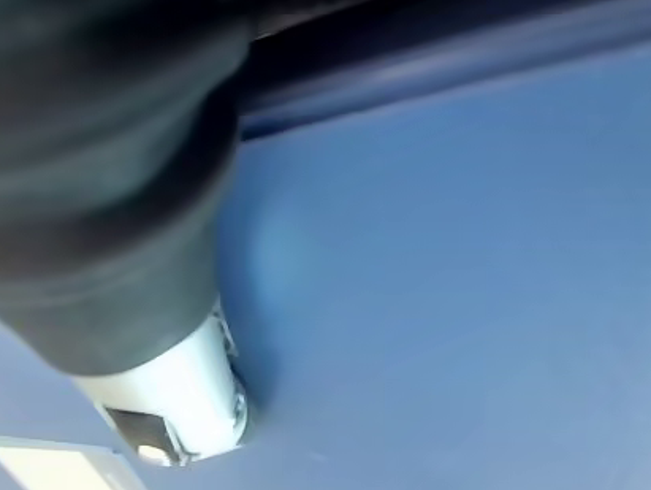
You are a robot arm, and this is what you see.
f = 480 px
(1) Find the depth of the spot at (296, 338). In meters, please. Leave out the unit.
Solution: 0.098
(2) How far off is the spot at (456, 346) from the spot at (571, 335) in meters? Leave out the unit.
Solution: 0.018
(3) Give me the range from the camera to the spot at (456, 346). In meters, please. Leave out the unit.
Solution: 0.088
